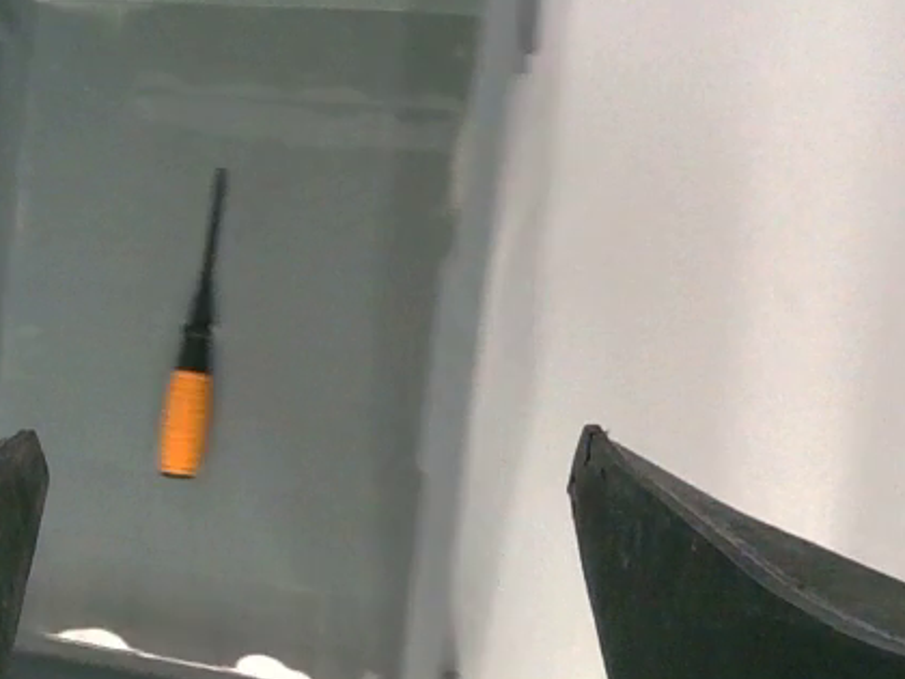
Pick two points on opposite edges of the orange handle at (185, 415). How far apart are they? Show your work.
True size ≈ 5.6 cm
Edge pixels: (177, 478), (192, 371)
Size in pixels = √((192 - 177)² + (478 - 371)²) = 108 px
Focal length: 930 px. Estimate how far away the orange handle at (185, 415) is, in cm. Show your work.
Depth = focal length × true size / size in pixels = 930 × 5.6 / 108 = 48.2 cm
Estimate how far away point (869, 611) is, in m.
0.082
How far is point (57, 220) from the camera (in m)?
0.514
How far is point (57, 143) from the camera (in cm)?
51.4
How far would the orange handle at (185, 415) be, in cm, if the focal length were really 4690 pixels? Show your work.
Depth = focal length × true size / size in pixels = 4690 × 5.6 / 108 = 243.2 cm
